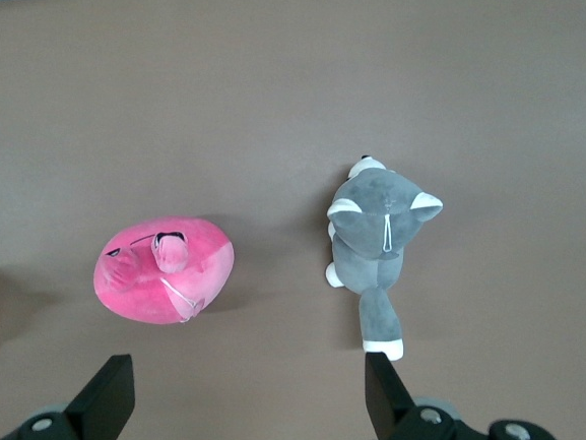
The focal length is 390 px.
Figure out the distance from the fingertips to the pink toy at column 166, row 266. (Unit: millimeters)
Around 297 mm to the pink toy at column 166, row 266.

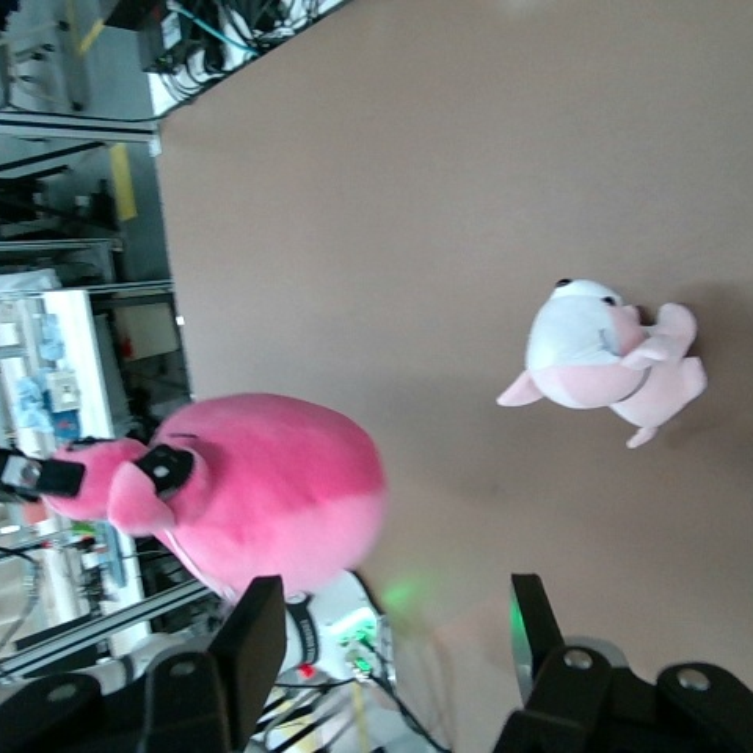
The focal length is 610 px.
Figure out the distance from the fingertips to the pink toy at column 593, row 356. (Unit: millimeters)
Around 367 mm to the pink toy at column 593, row 356.

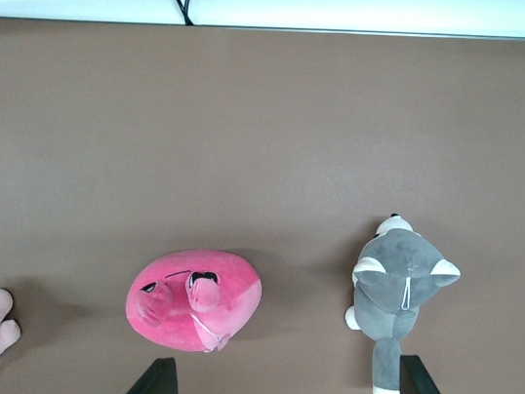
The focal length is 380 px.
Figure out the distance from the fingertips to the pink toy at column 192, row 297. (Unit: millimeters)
Around 314 mm to the pink toy at column 192, row 297.

